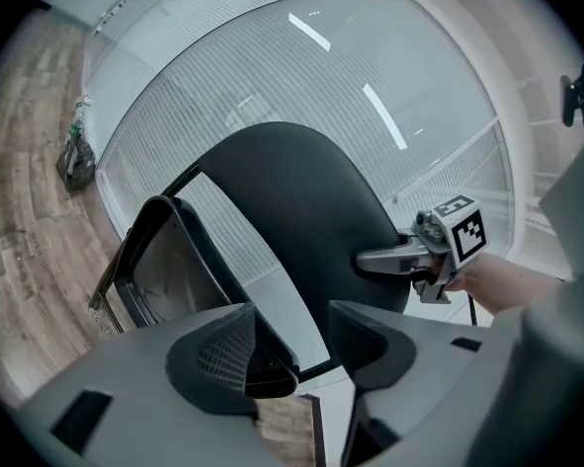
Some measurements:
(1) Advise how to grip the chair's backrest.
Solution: Close the gripper firmly over the thin edge of the backrest and keep the chair steady while moving it.
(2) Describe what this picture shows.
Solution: A wide-angle view from a gripper shows a dark chair in a room with a wood-look floor and a glass wall, while a hand at the right holds a metallic device with a black-and-white marker against the backrest.
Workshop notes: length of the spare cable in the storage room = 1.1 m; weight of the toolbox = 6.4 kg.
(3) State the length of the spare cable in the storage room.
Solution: The spare cable in the storage room is 1.1 m long.
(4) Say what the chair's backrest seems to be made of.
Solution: Smooth black plastic
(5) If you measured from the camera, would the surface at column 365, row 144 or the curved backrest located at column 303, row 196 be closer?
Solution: the curved backrest located at column 303, row 196
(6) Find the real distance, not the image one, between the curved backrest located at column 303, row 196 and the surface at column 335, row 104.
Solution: 50.1 centimetres
